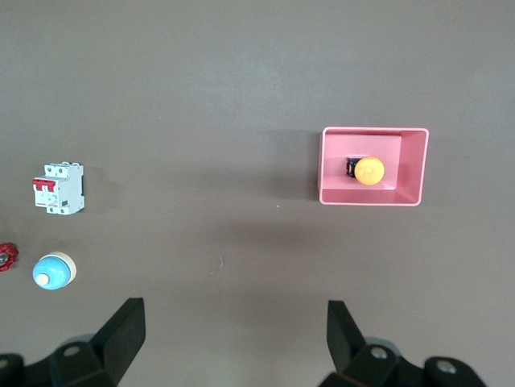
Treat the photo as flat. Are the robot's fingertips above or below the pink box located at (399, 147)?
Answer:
below
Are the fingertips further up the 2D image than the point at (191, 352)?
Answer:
yes
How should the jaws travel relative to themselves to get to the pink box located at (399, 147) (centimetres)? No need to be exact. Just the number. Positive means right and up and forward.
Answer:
[24, 10, 34]
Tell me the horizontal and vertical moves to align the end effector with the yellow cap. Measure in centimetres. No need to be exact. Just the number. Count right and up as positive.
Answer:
[16, 6]
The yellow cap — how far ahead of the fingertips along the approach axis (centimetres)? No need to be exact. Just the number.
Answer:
26
